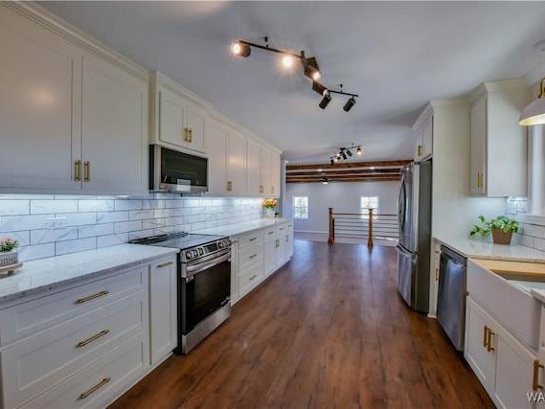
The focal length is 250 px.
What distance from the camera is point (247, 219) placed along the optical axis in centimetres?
494

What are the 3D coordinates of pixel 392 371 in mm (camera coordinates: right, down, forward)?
(943, 1319, 2043)

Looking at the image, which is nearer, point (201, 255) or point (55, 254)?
point (55, 254)

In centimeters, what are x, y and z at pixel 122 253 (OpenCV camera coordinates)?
(-119, 39, 197)

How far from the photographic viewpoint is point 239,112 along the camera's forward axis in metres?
3.32

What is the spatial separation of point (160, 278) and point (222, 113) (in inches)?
89.3

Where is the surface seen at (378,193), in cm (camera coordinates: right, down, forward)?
(442, -48, 1076)

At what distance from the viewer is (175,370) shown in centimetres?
200

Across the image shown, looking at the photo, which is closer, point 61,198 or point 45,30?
point 45,30

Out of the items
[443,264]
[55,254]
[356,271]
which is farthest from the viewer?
[356,271]

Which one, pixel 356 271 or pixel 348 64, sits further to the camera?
pixel 356 271

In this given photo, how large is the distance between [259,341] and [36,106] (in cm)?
249

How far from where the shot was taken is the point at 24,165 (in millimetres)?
1461

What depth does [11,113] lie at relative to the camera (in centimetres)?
139

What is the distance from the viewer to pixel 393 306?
325cm

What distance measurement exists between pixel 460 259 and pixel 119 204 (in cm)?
311

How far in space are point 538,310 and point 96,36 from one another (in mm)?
3123

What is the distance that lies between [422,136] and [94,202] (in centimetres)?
390

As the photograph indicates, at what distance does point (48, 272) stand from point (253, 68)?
2.08 metres

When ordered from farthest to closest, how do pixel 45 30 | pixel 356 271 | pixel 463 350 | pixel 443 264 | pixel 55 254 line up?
pixel 356 271 > pixel 443 264 > pixel 463 350 > pixel 55 254 > pixel 45 30

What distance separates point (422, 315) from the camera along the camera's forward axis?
119 inches

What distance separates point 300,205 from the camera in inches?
469

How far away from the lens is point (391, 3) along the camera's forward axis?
1.48m
